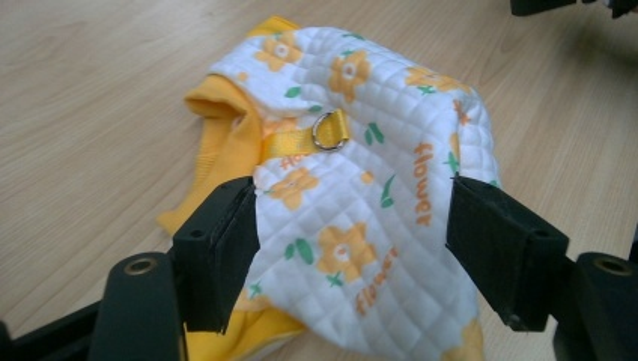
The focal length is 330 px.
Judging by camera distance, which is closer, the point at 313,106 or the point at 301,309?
the point at 301,309

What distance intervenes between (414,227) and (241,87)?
0.133 m

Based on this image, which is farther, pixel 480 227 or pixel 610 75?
pixel 610 75

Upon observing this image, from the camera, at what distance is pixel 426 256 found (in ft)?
0.359

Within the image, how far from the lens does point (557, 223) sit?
209 mm

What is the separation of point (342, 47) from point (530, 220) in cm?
14.5

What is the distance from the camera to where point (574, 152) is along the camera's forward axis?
0.236 m

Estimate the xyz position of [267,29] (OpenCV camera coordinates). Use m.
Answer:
(-0.038, -0.110, 0.237)

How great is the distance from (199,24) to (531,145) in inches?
10.73

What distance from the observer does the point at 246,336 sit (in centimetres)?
14.5

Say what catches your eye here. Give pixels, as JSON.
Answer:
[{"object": "metal ring", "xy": [330, 131]}]

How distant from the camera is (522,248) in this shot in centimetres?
6.8

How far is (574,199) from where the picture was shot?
21.8 cm

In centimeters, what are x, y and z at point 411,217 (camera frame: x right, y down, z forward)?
(3.7, 1.5, 13.1)

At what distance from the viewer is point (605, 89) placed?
270mm

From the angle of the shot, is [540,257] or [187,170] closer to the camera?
[540,257]

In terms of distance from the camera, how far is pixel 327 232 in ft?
0.502

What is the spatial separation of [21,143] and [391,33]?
0.278 metres
